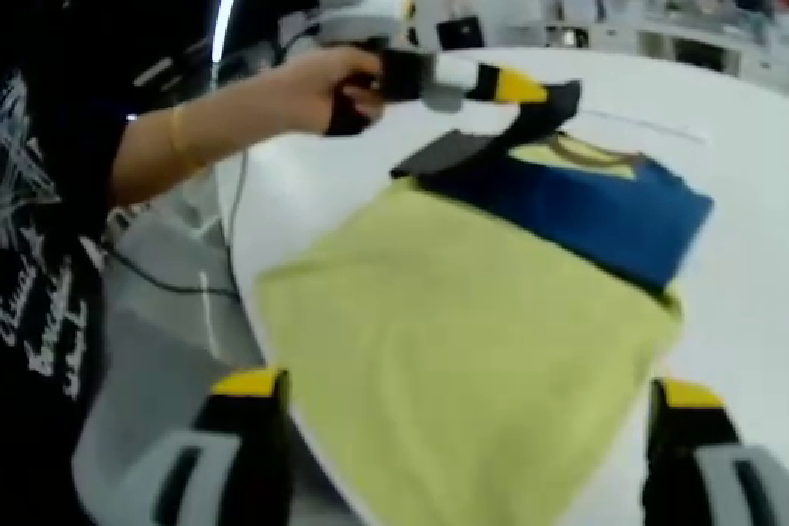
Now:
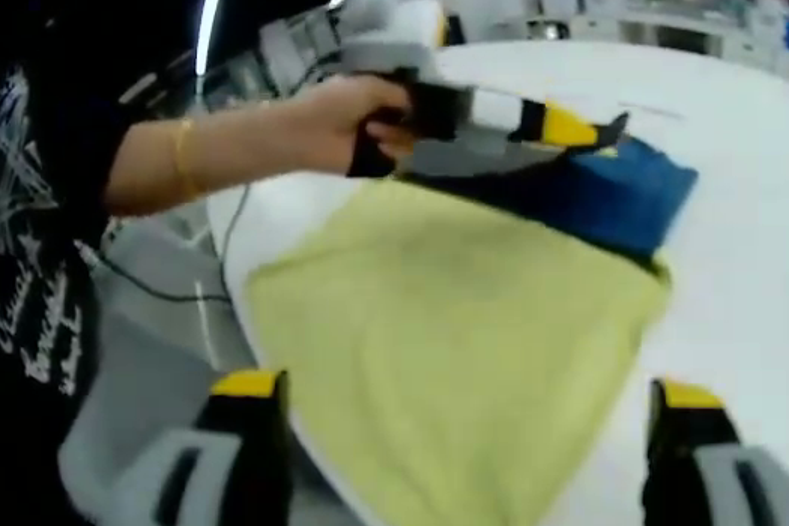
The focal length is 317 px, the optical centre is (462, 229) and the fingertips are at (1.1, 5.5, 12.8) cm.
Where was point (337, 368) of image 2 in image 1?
[346, 376]
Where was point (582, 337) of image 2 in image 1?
[591, 362]
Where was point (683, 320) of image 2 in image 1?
[693, 350]
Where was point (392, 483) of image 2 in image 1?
[398, 488]
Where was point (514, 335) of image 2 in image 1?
[523, 355]
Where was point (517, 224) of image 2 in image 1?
[530, 243]
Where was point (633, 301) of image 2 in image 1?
[643, 329]
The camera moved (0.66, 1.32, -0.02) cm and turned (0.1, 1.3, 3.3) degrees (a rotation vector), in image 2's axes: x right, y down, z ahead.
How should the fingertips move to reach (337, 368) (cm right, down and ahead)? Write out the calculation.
In image 1: (346, 376)
Lens distortion: too large to triangulate
Estimated depth ≈ 20.9 cm
Right of the camera ≈ -9.4 cm
Down from the camera ≈ 10.5 cm
From the fingertips = (right, down, depth) - fingertips = (-9.4, 10.5, 20.9) - (1.1, 5.5, 12.8) = (-10.5, 5.0, 8.1) cm
If I closed now, would that point be between the fingertips? no
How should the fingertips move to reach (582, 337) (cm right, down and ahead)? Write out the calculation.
In image 1: (591, 362)
Lens distortion: too large to triangulate
Estimated depth ≈ 18.2 cm
Right of the camera ≈ 7.6 cm
Down from the camera ≈ 6.8 cm
From the fingertips = (right, down, depth) - fingertips = (7.6, 6.8, 18.2) - (1.1, 5.5, 12.8) = (6.5, 1.3, 5.4) cm
If I closed now, would that point be between the fingertips? no
